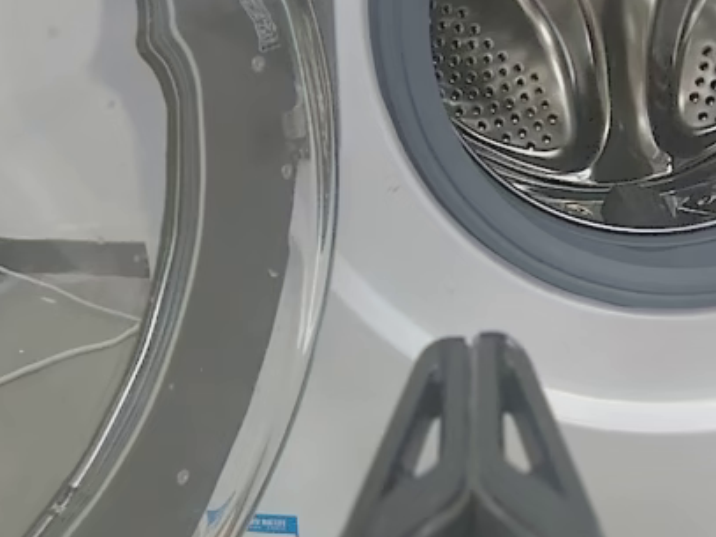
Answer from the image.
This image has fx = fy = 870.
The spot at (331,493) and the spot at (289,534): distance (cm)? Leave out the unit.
5.6
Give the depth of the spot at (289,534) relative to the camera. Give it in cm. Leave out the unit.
61.7
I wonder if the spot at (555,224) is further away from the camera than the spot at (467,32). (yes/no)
no
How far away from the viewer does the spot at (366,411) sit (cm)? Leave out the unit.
54.6
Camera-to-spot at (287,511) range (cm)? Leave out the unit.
60.1
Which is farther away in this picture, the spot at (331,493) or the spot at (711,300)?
spot at (331,493)
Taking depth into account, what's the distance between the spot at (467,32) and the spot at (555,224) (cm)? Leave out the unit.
34.2
